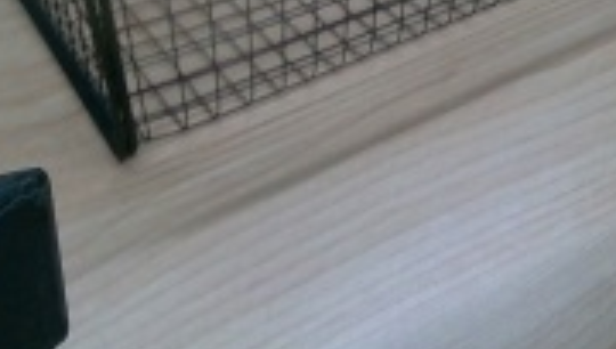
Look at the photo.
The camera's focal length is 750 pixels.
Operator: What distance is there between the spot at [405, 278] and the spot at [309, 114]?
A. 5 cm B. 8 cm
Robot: B
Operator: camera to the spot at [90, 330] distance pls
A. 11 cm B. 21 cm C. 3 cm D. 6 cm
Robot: B
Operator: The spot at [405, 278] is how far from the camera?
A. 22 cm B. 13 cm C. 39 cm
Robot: A
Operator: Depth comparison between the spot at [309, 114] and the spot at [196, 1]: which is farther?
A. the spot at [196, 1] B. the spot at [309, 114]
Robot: A
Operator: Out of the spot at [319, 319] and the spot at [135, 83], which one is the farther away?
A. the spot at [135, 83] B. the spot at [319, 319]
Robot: A
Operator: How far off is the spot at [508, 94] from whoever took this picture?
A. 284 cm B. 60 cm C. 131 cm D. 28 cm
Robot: D
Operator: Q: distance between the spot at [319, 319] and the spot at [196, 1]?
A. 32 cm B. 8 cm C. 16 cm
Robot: C
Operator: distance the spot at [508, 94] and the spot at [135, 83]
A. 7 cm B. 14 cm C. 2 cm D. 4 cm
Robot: B
